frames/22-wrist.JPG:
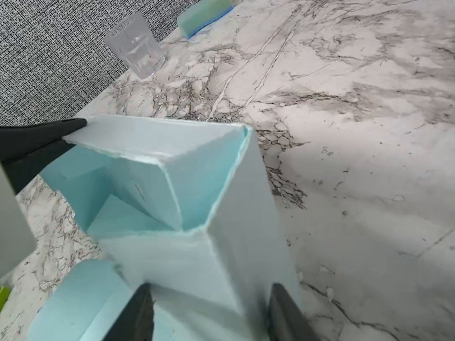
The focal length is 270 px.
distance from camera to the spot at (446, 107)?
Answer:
Roughly 192 millimeters.
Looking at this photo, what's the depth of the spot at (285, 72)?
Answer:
305 millimeters, roughly.
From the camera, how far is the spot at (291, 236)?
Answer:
189 millimeters, roughly.
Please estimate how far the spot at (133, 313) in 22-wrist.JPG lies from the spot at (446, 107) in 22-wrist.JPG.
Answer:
222 millimeters or so.
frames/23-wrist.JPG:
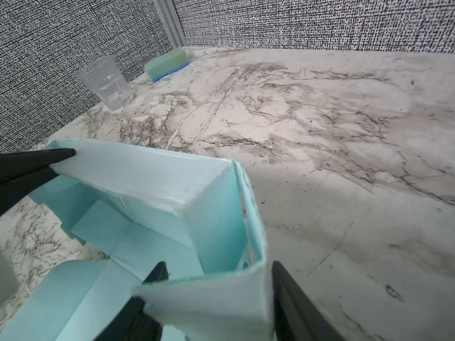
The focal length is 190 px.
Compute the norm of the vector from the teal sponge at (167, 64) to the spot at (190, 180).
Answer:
My estimate is 485 millimeters.
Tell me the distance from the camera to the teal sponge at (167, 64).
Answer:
469 millimeters.
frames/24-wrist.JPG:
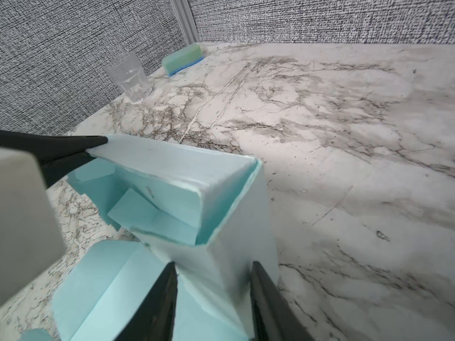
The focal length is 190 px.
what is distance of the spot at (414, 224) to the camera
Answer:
Around 154 millimeters.
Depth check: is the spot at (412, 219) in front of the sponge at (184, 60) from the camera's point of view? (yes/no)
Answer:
yes
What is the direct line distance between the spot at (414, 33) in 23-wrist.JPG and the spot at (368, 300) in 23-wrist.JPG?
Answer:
That's roughly 342 millimeters.
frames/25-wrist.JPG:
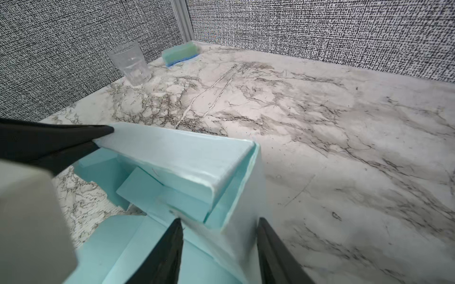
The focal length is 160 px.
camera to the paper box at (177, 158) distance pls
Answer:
About 89 millimeters.
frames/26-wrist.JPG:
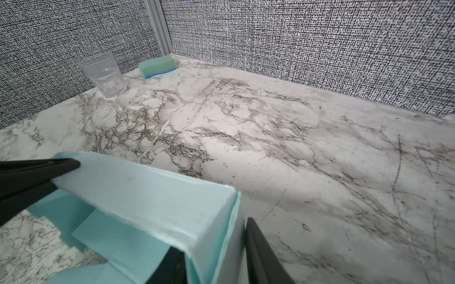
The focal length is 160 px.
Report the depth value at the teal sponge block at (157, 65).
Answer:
504 millimeters from the camera.
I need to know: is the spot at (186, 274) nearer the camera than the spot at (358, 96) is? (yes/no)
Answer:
yes
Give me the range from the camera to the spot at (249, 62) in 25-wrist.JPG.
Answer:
It's roughly 417 millimeters from the lens.
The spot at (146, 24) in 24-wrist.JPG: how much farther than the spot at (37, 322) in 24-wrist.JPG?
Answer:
It's 398 millimeters farther away.
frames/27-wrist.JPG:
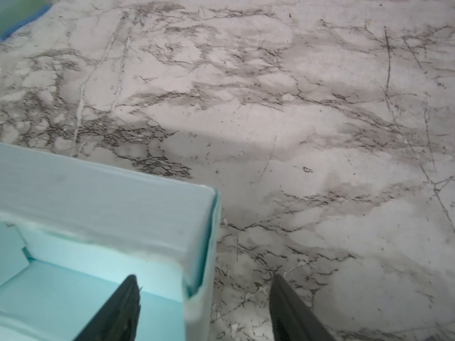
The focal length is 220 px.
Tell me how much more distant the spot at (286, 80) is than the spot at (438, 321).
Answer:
The spot at (286, 80) is 94 millimeters farther back.
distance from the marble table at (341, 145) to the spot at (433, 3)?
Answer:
Around 235 millimeters.
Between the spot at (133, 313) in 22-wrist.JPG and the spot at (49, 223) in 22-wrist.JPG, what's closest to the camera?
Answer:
The spot at (133, 313) in 22-wrist.JPG is closer to the camera.
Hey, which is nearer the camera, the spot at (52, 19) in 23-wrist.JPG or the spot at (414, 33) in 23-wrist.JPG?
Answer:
It's the spot at (414, 33) in 23-wrist.JPG.
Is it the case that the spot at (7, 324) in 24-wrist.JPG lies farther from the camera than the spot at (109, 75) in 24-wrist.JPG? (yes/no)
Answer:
no
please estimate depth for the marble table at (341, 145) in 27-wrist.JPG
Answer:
Approximately 223 millimeters.
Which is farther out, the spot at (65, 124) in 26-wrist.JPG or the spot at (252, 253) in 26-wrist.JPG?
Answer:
The spot at (65, 124) in 26-wrist.JPG, I'd say.
